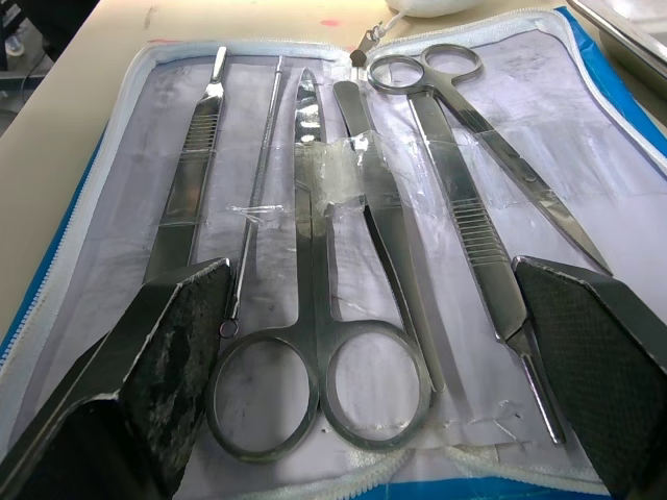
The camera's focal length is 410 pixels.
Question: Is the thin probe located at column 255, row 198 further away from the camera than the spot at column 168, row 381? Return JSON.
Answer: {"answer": true}

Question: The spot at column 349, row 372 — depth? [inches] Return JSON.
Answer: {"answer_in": 3.4}

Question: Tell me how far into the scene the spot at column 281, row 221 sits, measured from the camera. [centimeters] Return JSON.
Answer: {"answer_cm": 11.3}

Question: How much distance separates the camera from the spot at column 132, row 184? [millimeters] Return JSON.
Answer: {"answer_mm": 122}

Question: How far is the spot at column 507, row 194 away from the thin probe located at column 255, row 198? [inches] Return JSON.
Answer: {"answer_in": 2.8}

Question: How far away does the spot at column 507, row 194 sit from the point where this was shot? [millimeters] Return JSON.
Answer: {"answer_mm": 115}

